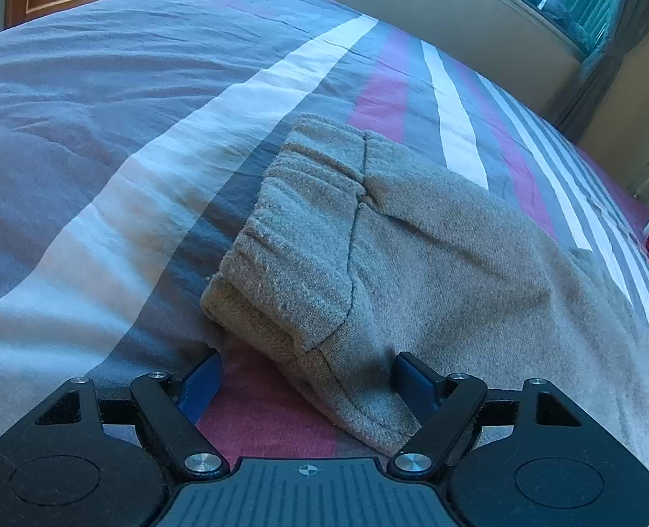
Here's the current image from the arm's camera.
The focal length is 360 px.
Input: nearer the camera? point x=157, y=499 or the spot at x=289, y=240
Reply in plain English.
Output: Point x=157, y=499, by the look of it.
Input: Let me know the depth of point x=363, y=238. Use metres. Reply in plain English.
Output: Looks like 0.156 meters.
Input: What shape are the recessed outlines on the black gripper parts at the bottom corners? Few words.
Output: Round, like circles
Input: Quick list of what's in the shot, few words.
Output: Grey garment, striped bedding, window, curtain, gripper
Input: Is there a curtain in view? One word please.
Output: Yes
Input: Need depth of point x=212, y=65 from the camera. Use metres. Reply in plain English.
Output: 0.286 meters, roughly.
